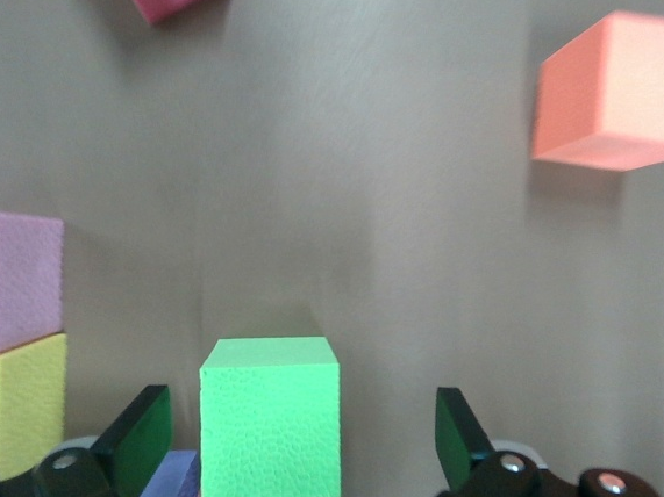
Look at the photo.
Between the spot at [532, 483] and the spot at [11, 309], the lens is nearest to the spot at [532, 483].
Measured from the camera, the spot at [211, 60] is 250 millimetres away.
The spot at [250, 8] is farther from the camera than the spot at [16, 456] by 50 millimetres.
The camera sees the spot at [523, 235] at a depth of 267 millimetres.
